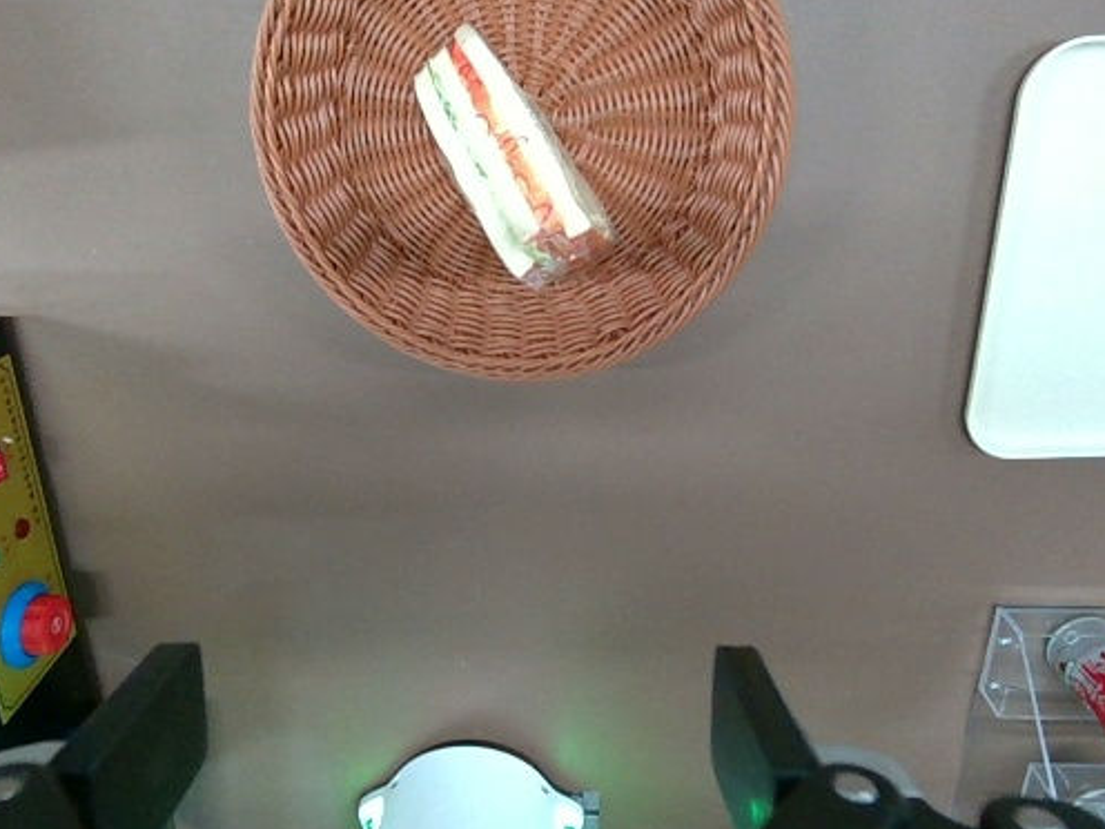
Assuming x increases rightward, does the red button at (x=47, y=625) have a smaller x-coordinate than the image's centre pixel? yes
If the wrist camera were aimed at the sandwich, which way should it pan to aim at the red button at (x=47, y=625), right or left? left
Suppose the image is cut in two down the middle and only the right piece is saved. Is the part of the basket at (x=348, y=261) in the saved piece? no
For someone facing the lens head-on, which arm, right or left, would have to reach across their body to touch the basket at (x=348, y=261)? left
